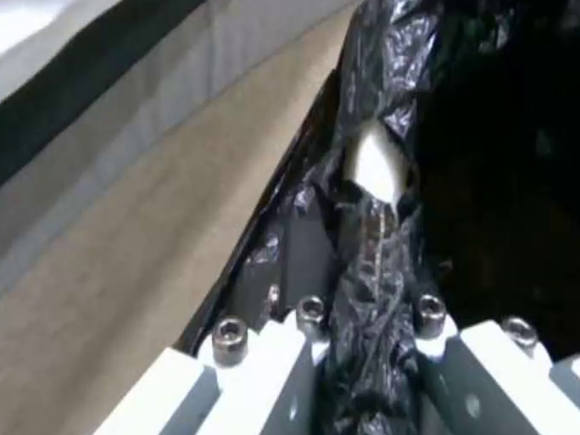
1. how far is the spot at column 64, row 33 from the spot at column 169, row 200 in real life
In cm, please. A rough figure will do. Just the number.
30
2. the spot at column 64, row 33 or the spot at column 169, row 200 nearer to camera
spot at column 64, row 33
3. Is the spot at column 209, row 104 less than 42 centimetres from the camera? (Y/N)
N
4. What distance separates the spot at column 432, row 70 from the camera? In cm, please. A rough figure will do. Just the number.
13
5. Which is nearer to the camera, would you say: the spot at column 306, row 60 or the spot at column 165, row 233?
spot at column 165, row 233
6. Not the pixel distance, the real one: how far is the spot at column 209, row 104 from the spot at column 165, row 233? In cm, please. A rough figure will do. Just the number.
18
